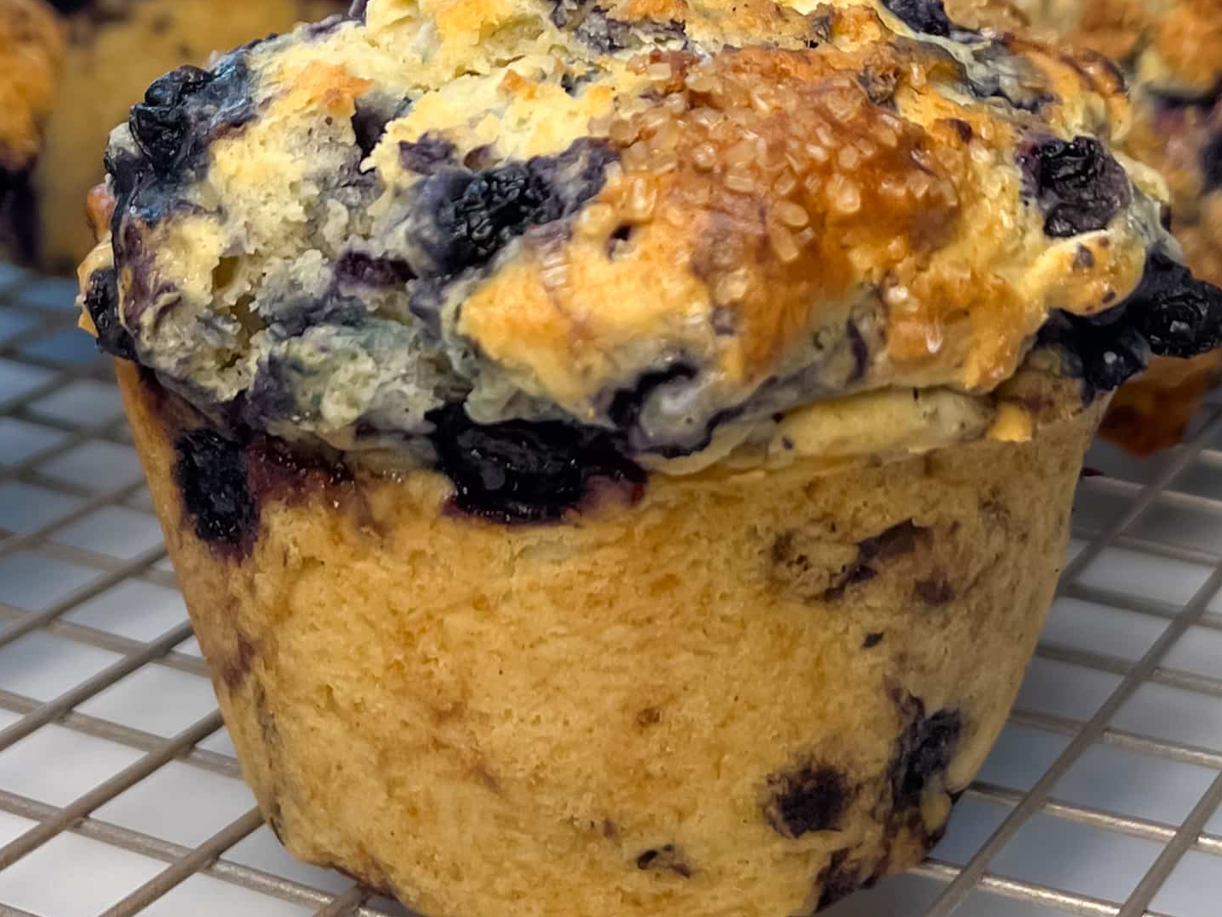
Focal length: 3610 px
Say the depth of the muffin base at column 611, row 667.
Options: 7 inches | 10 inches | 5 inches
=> 10 inches
